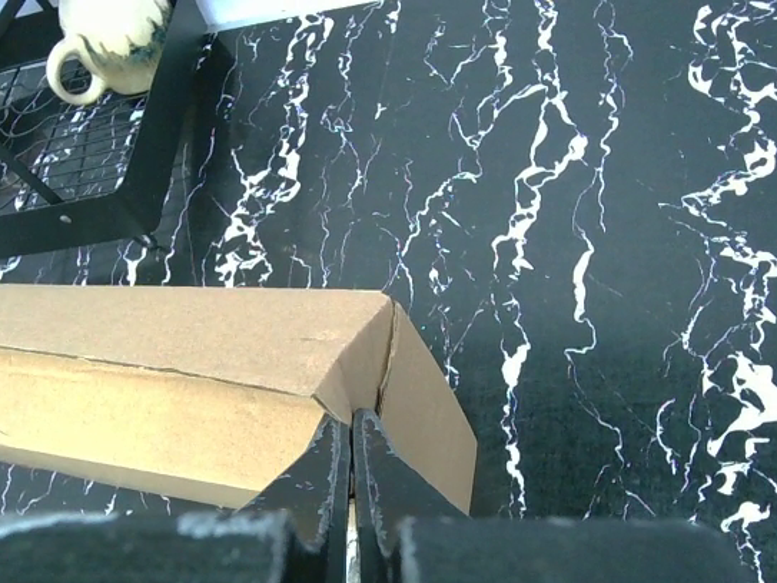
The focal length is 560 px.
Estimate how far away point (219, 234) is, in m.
0.457
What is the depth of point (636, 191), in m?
0.353
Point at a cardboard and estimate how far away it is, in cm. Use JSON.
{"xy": [175, 393], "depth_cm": 18.8}
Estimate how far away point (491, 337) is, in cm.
34.8
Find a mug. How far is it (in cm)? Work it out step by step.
Position in the image: (115, 36)
Edges: (50, 53), (160, 53)
Size in pixels = 160 - 50 = 110 px
Actual size ≈ 9.5 cm
Depth = focal length · actual size / size in pixels = 560 · 9.5 / 110 = 48.4 cm
